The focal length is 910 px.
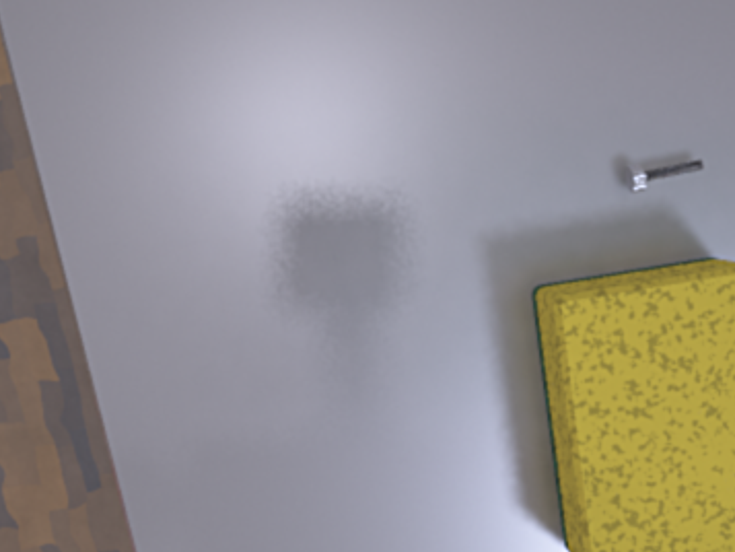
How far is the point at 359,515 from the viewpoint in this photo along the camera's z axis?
0.36 m

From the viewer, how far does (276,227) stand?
0.34m

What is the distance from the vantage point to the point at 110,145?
337 mm

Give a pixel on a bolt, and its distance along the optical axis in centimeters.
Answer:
[641, 176], 33.9 centimeters

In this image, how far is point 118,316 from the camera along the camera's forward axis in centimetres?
34.3

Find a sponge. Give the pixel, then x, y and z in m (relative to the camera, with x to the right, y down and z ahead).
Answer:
[661, 421], at (0.100, 0.050, 0.322)

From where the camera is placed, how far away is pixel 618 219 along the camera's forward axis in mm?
350

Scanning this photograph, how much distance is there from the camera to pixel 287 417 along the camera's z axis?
13.81 inches

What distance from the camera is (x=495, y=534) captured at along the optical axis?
36.0 centimetres
